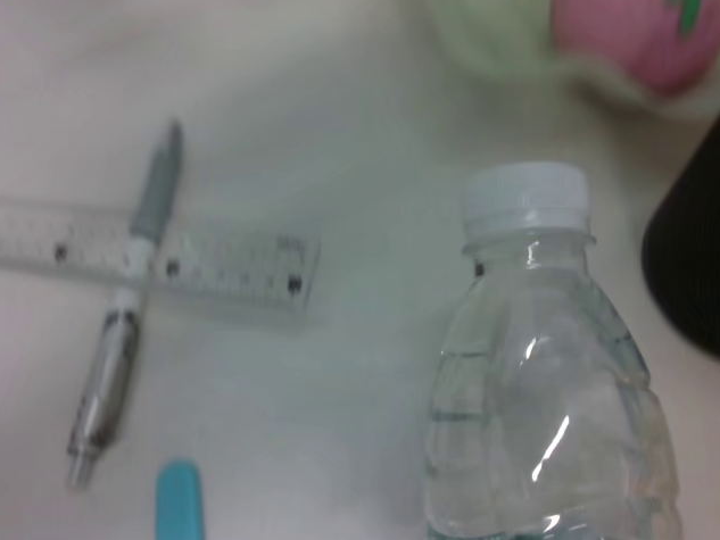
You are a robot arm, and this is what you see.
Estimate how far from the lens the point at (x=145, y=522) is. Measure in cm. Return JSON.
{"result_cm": 24.4}
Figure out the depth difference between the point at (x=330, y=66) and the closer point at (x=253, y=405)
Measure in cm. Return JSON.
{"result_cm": 5.7}
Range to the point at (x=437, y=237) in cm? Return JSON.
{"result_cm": 27.8}
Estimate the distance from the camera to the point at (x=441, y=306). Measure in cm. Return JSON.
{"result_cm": 26.6}
